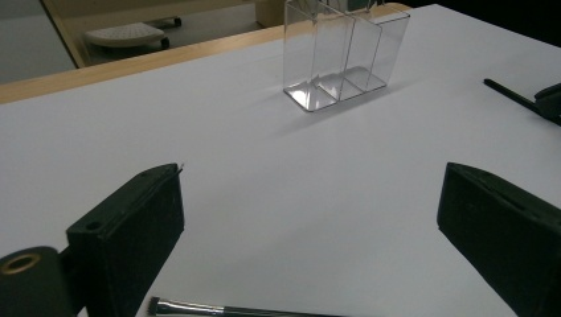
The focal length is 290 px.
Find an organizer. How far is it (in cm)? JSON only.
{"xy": [343, 33], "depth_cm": 26.9}
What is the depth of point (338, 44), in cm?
27.4
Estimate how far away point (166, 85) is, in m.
0.354
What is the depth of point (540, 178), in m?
0.257
